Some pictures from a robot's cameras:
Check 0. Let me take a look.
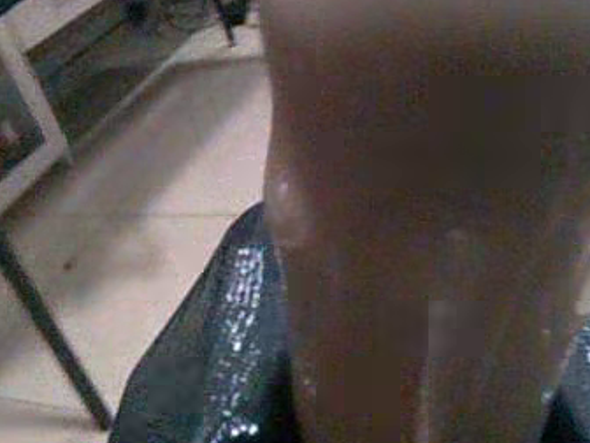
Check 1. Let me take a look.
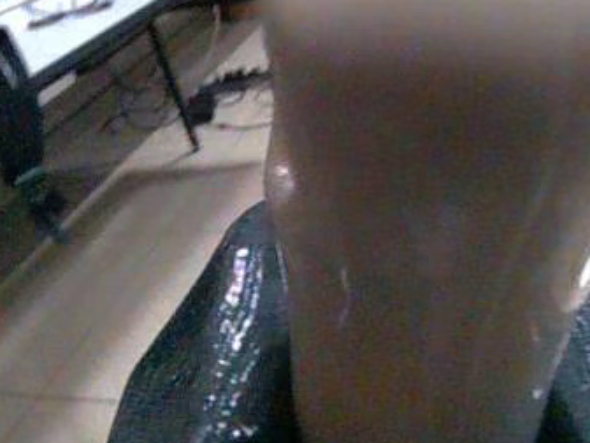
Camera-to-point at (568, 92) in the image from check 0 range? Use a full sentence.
The distance between the lens and the point at (568, 92) in the image from check 0 is 5.6 cm.
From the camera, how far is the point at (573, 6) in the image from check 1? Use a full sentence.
Along the camera's viewing axis, the point at (573, 6) in the image from check 1 is 5.4 cm out.
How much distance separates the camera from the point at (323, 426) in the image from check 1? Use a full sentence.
The distance from the camera to the point at (323, 426) in the image from check 1 is 5.9 cm.
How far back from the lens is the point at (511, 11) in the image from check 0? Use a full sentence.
Seen from the camera, the point at (511, 11) in the image from check 0 lies at a depth of 5.3 cm.
